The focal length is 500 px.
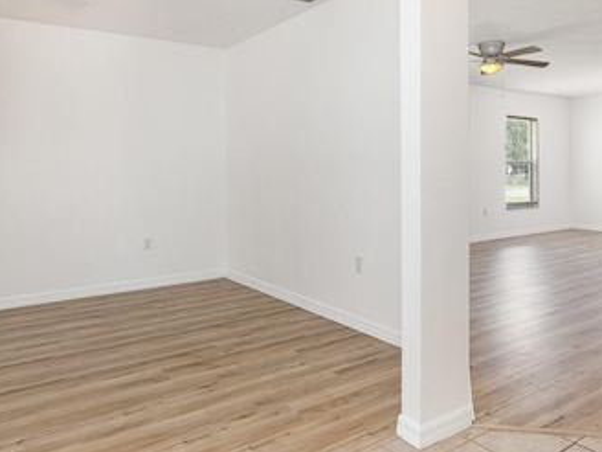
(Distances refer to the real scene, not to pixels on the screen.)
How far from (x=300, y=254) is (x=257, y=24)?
2194 mm

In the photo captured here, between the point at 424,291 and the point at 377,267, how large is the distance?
58.6 inches

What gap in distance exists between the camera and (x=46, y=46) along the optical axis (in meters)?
5.15

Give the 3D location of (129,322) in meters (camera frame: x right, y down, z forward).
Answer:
(-1.32, 0.75, 4.59)

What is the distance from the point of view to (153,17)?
468 centimetres

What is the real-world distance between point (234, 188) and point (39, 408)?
10.2 feet

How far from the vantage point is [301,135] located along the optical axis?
451cm

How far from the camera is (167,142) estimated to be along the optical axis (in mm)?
5715

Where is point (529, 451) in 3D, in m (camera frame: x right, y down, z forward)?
(1.00, 0.98, 2.14)

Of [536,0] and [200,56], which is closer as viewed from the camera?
[536,0]

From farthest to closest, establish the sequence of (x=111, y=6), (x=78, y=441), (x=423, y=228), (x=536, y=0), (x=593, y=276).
(x=593, y=276) > (x=111, y=6) > (x=536, y=0) > (x=78, y=441) > (x=423, y=228)

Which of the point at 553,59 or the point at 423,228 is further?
the point at 553,59

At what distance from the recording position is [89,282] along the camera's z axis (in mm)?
5546

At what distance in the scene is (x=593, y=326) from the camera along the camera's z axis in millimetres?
3636

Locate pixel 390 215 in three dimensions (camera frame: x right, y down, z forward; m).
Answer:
(0.66, -0.08, 3.58)

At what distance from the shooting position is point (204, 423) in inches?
108

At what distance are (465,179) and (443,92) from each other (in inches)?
16.6

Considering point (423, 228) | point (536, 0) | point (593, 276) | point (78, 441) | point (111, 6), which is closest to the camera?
point (423, 228)

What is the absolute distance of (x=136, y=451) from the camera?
2.55m

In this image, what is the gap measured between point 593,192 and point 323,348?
24.9ft

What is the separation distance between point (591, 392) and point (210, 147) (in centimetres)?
457

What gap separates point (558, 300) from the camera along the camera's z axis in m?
4.39

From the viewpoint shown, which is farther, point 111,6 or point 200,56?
point 200,56
